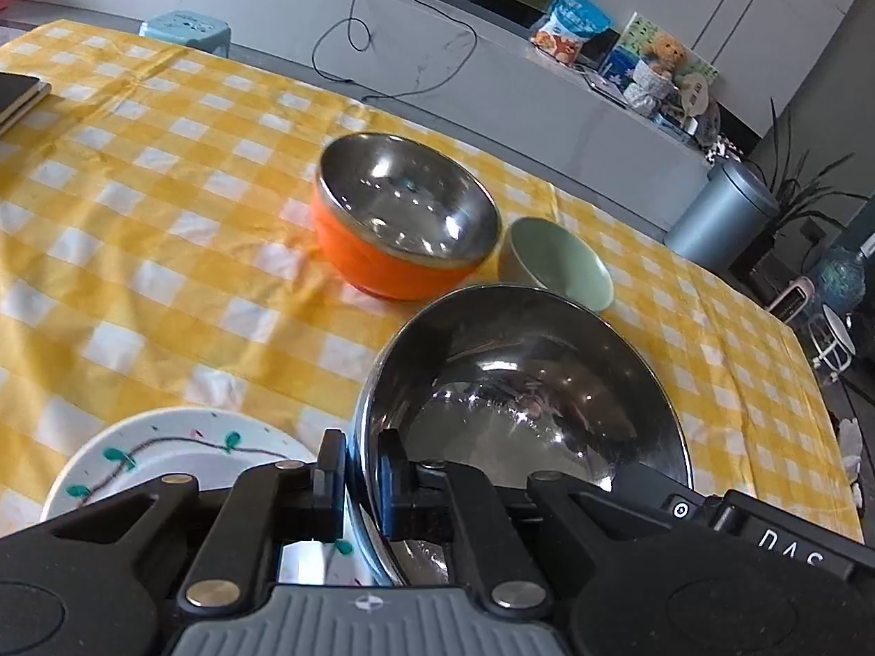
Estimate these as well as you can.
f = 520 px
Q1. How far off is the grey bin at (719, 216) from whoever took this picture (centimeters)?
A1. roughly 127.8 cm

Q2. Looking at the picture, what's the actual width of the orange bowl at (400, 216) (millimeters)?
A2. roughly 109 mm

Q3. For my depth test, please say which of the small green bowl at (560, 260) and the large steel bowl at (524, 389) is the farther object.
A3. the small green bowl

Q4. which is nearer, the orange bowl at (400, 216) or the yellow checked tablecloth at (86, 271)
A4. the yellow checked tablecloth

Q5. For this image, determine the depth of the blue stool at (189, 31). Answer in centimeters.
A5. roughly 103.4 cm

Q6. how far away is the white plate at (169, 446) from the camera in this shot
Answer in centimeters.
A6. roughly 21.2 cm

